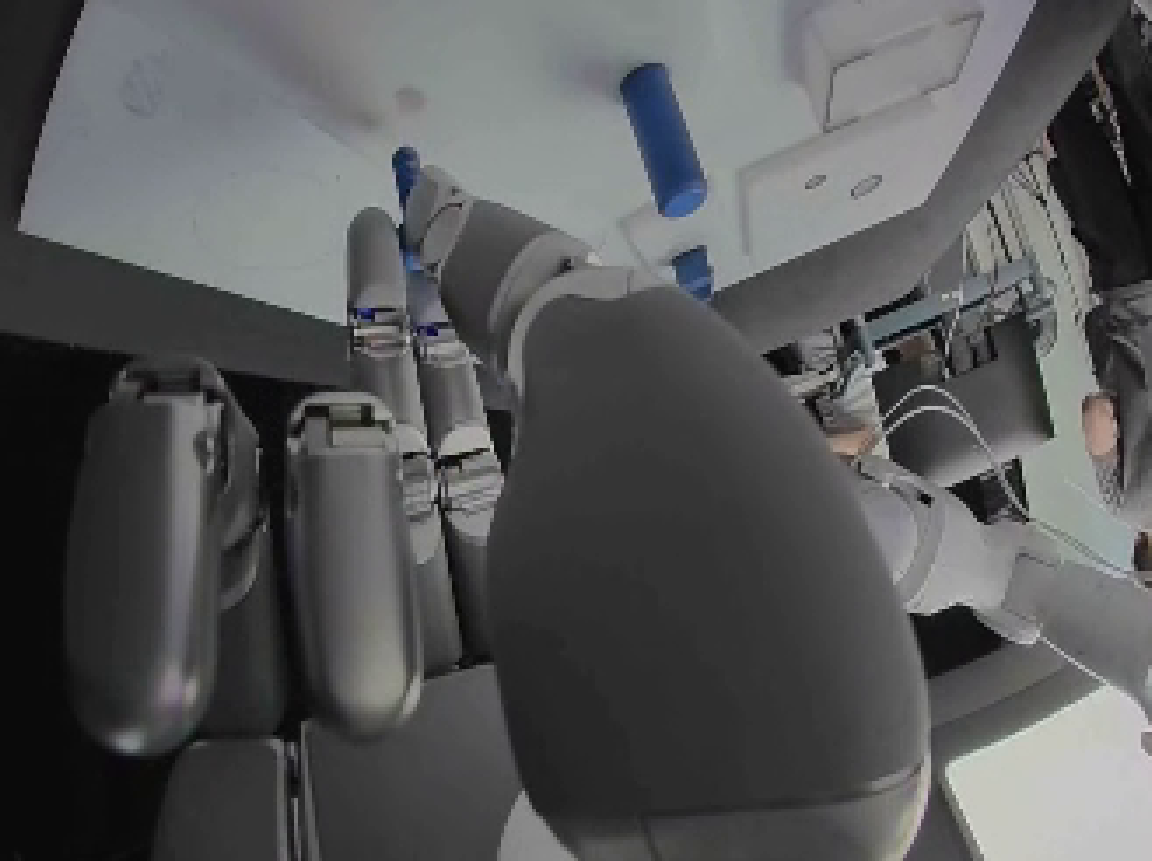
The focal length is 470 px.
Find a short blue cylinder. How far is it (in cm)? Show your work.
Pixel: (656, 113)
Edge pixels: (642, 69), (687, 213)
Span in the image = √((687 − 642)² + (213 − 69)²) = 151 px
Actual span ≈ 4.1 cm
Distance from the camera = focal length × actual span ÷ span in the image = 470 × 4.1 ÷ 151 = 12.8 cm
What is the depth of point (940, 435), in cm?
111.2
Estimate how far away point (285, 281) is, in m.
0.21
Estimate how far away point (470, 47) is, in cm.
12.2
